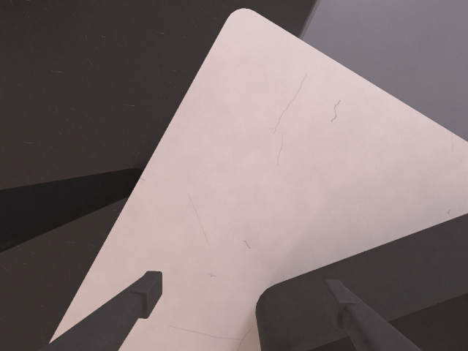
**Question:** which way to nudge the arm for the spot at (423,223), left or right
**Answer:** The spot at (423,223)? right.

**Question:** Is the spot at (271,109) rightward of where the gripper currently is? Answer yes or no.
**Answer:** yes

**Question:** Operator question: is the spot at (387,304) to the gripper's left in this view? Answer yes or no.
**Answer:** no

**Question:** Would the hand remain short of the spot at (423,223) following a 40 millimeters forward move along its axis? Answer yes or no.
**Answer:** yes

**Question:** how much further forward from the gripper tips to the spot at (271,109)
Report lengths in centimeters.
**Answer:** Roughly 7 centimeters ahead of the tips.

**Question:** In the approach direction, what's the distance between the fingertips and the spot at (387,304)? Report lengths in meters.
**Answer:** 0.02 meters in the pointing direction.

